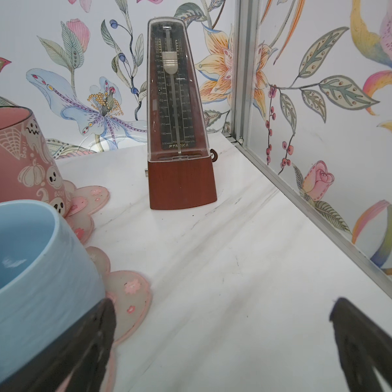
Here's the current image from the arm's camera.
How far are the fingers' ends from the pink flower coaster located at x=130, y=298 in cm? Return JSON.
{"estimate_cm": 14.1}

